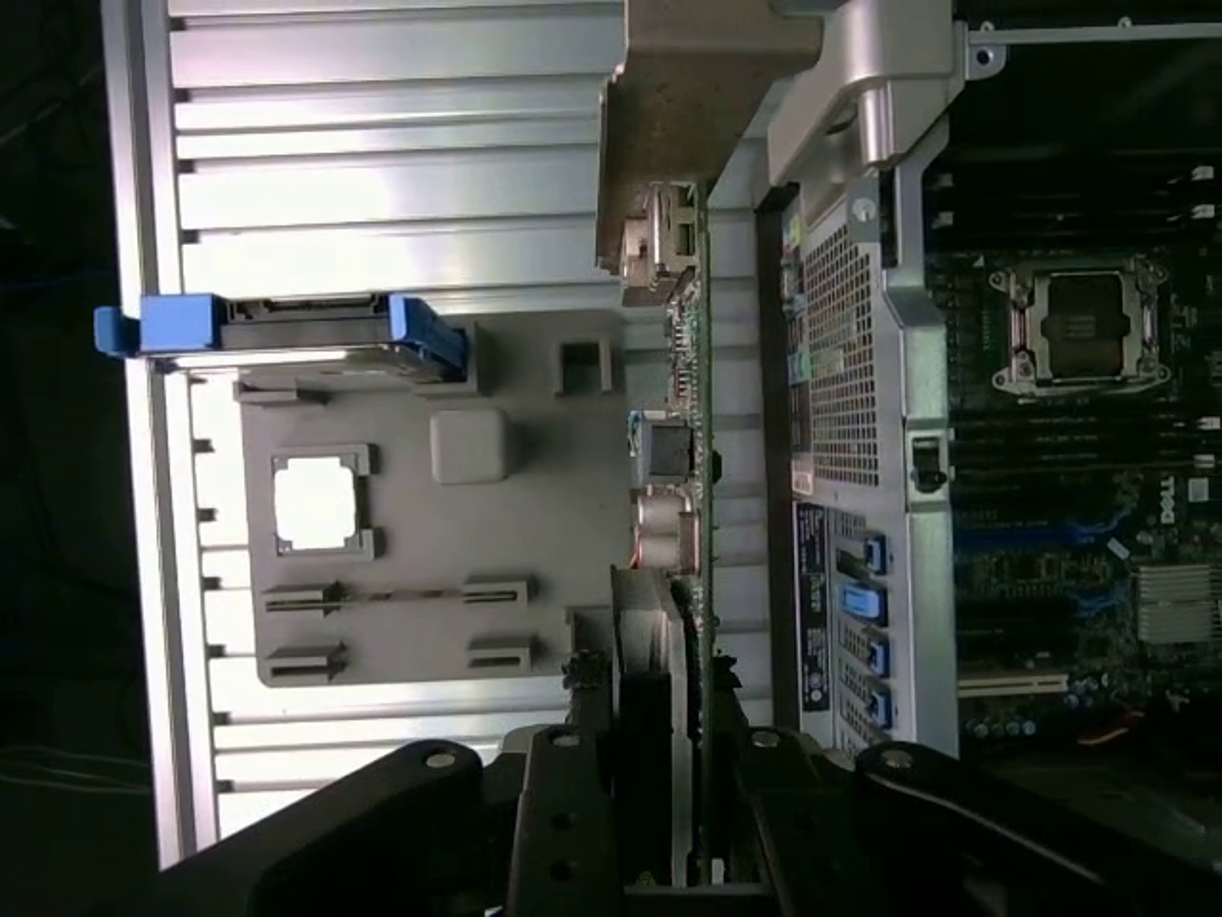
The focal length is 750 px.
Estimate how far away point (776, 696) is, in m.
0.42
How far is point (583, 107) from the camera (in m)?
0.43
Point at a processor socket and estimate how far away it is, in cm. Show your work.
Location: (1083, 314)
Endpoints: (1009, 329), (1155, 324)
Span in pixels = sqrt((1155 - 1009)^2 + (329 - 324)^2) = 146 px
True span ≈ 8.4 cm
Depth = focal length * true span / span in pixels = 750 * 8.4 / 146 = 43.2 cm
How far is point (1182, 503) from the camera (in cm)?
42.3
